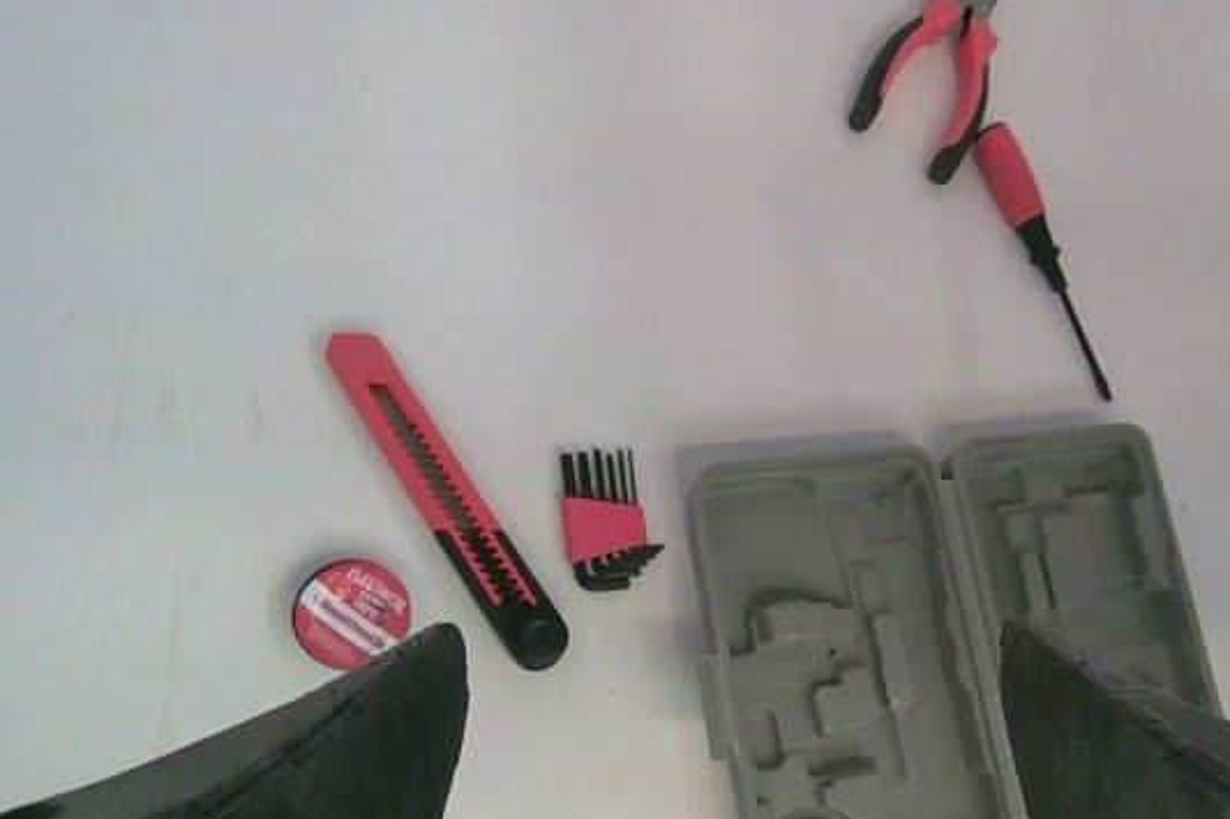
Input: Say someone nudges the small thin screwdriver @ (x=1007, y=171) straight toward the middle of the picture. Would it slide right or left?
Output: left
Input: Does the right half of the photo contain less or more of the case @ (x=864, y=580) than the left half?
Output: more
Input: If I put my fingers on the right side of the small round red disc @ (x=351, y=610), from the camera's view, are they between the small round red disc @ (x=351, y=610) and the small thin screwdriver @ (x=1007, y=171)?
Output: yes
